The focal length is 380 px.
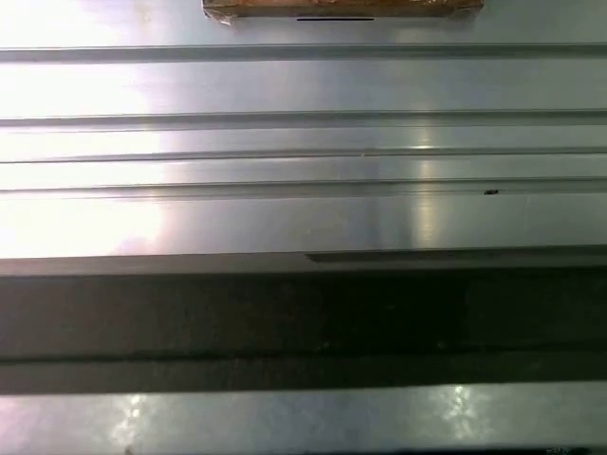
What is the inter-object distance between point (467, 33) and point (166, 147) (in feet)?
0.611

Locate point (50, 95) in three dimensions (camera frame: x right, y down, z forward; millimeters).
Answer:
(-143, -77, 211)

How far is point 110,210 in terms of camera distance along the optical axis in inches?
8.64

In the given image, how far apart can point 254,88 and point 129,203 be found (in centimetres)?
9.9

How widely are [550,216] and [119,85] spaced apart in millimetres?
267

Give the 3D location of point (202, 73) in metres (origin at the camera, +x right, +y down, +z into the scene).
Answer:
(-0.056, -0.090, 0.213)

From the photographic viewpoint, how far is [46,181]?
21.6 cm

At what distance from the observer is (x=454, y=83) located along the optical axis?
0.217 metres

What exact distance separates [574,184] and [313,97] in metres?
0.165

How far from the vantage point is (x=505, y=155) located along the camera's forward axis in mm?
222

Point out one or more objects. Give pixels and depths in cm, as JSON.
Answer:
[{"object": "slatted metal table", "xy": [303, 143], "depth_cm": 21.7}]

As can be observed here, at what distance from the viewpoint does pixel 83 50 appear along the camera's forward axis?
0.212 meters

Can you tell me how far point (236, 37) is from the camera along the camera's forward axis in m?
0.213

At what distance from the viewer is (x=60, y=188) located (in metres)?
0.217

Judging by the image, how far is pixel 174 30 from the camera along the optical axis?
21.3cm
